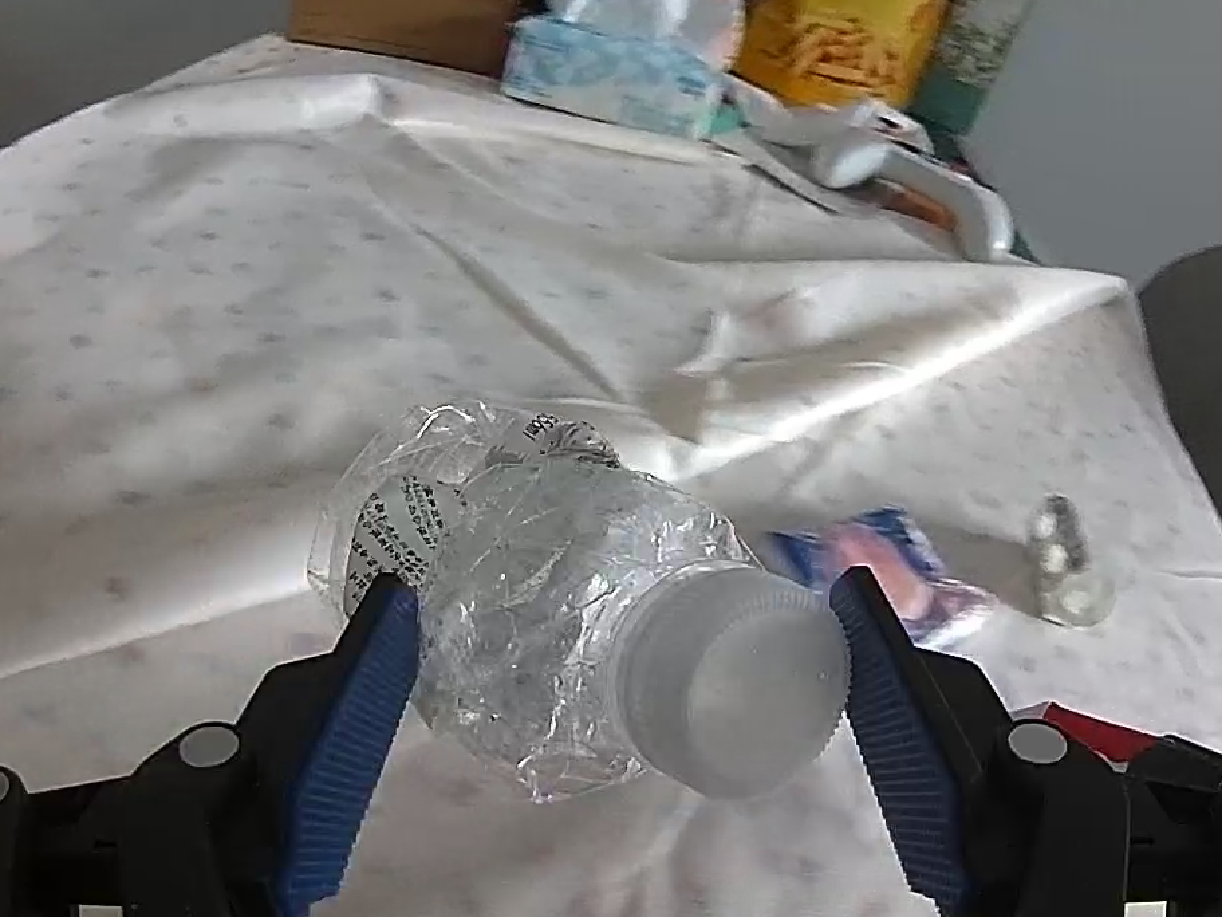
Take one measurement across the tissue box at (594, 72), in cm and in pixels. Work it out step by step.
Physical size ≈ 14.4 cm
Edge pixels: (507, 52), (719, 102)
Size in pixels = √((719 - 507)² + (102 - 52)²) = 218 px
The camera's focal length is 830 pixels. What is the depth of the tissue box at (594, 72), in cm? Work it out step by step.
Distance from the camera = focal length · physical size / size in pixels = 830 · 14.4 / 218 = 54.8 cm
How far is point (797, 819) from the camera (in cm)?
19.0
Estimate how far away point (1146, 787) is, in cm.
6.9
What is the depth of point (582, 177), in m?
0.46
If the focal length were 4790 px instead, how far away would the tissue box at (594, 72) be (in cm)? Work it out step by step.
Distance from the camera = focal length · physical size / size in pixels = 4790 · 14.4 / 218 = 316.4 cm
